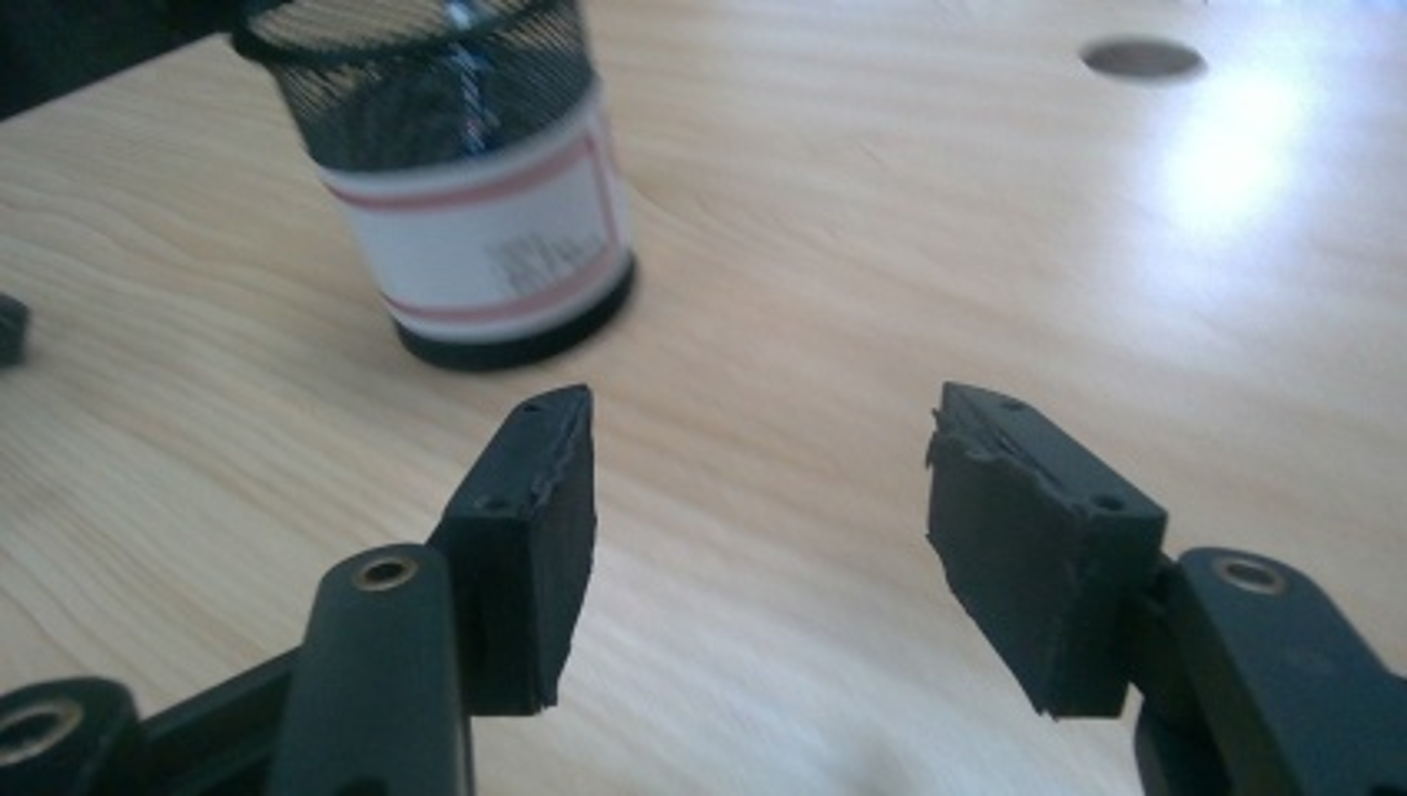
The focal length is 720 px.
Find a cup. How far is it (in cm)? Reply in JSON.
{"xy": [443, 91], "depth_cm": 16.5}
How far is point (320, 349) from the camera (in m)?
0.239
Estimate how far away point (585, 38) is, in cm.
19.3
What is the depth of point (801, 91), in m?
0.339
